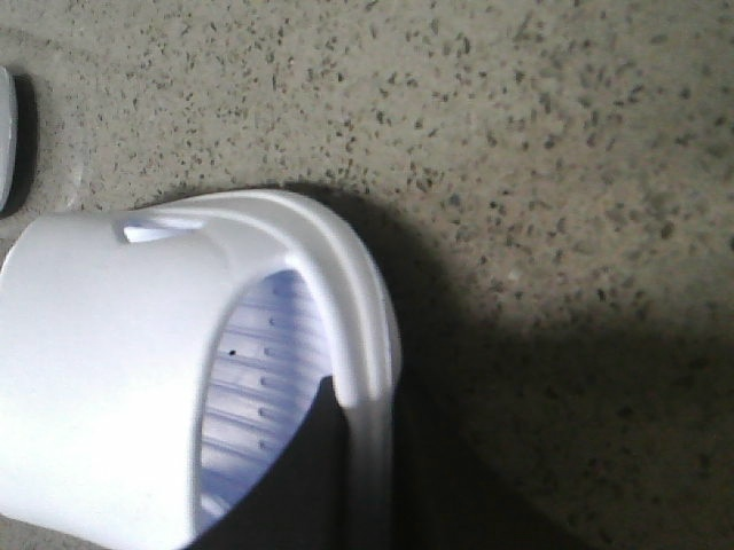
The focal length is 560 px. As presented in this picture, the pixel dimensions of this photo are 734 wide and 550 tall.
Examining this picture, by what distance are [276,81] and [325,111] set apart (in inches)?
0.93

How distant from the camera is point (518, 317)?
0.119m

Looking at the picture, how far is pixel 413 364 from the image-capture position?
0.451 feet

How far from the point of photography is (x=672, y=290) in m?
0.101

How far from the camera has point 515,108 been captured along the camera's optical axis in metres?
0.120

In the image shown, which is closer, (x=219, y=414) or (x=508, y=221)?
(x=508, y=221)

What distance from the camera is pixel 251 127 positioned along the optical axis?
17.8 cm

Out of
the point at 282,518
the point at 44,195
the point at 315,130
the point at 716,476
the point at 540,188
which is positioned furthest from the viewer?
the point at 44,195

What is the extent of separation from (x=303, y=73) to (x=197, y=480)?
111 millimetres

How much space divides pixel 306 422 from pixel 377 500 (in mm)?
19

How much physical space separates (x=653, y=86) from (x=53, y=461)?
153 millimetres

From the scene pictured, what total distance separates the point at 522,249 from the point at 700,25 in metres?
0.050

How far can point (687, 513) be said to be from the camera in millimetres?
99

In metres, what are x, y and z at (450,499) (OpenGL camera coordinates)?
(0.010, -0.029, -0.070)

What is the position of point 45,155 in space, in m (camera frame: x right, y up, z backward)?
(-0.164, 0.054, -0.285)

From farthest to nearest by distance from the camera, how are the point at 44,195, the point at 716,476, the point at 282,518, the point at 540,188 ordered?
the point at 44,195, the point at 540,188, the point at 716,476, the point at 282,518

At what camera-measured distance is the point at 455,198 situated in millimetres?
129

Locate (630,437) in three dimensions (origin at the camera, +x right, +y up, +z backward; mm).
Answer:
(48, -32, -105)

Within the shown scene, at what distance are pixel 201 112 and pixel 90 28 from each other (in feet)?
0.331

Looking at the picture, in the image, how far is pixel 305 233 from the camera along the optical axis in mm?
127

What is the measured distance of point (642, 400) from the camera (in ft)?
0.341

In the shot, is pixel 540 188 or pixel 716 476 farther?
pixel 540 188

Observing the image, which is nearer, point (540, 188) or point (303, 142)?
point (540, 188)
